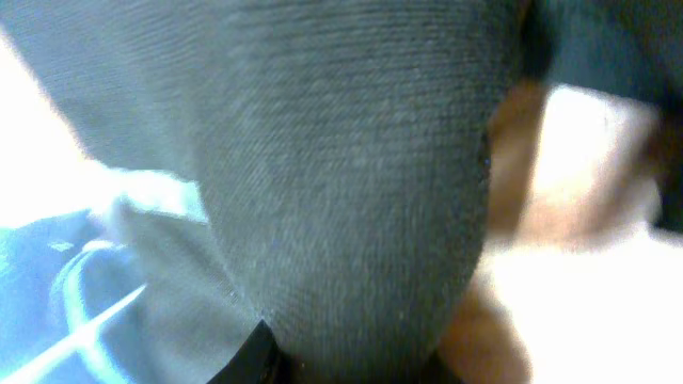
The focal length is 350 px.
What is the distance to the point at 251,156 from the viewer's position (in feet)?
0.24

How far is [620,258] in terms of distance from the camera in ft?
0.24

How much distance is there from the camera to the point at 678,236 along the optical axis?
0.07 metres

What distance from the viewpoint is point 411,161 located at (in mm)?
66

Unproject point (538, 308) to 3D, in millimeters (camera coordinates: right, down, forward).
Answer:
(52, 31, 89)

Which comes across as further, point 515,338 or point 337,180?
point 515,338

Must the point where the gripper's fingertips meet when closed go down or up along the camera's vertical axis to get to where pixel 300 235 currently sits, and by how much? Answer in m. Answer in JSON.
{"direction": "up", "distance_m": 0.026}

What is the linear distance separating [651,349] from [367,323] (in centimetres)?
7.0

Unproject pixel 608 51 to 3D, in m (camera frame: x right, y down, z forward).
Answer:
(0.054, -0.028, 0.069)

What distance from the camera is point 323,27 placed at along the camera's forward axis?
0.07 m

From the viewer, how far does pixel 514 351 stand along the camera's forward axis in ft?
0.32

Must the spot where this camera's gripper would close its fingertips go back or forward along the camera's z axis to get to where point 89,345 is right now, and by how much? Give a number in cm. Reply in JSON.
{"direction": "forward", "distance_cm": 3.6}

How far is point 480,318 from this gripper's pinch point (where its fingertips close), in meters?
0.04

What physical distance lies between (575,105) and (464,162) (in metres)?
0.03

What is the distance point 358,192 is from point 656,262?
6.5 centimetres

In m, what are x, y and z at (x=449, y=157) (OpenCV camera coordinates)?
(0.022, -0.007, 0.068)

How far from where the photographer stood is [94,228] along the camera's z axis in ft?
0.51

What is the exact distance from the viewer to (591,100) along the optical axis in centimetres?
7.2

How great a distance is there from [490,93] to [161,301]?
0.451 feet

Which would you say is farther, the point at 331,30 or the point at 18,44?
the point at 18,44

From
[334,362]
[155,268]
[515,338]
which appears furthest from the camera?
[155,268]

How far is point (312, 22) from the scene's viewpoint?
68 mm

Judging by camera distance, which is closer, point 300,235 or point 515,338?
point 300,235

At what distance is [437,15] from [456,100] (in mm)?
17

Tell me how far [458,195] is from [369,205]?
0.71 inches

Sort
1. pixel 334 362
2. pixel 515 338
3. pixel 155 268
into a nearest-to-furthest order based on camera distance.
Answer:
pixel 334 362, pixel 515 338, pixel 155 268

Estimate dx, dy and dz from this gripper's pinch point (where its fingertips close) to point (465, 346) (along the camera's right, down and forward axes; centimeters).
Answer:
(3.6, 0.9, 0.2)
